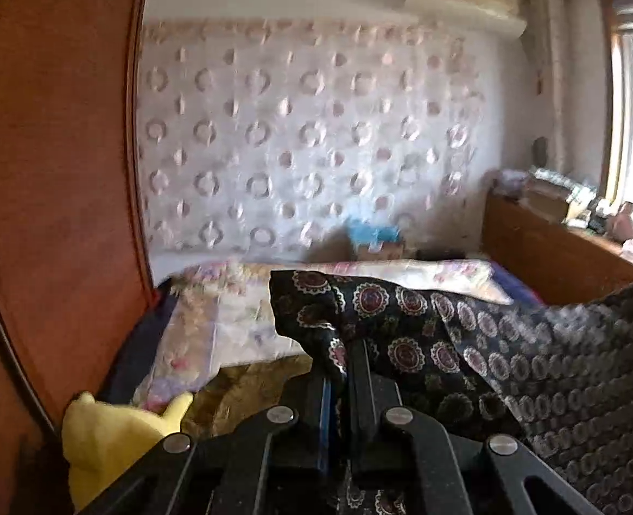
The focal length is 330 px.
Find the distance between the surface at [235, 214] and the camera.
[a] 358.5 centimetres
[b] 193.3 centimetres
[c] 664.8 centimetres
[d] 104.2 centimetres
b
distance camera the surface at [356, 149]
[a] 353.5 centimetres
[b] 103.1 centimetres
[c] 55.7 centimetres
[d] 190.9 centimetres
d
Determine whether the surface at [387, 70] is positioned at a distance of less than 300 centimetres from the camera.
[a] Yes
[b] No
a
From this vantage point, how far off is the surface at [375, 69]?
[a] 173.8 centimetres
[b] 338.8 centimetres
a
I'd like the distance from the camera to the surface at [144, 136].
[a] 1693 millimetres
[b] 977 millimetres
a
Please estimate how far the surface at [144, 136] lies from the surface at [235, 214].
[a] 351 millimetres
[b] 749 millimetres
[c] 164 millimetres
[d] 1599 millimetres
b
